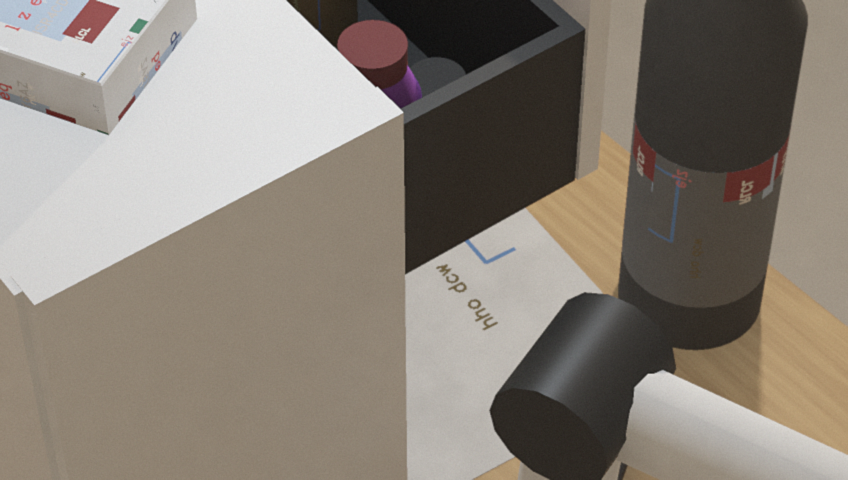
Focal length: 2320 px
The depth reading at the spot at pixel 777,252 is 2.4 m.
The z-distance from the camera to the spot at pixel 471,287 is 1.4 m.
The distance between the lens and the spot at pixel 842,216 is 2.4 m.
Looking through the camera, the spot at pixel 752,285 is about 1.4 m away.
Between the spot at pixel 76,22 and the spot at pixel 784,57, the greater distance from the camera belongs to the spot at pixel 784,57.
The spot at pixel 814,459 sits 0.9 m from the camera.
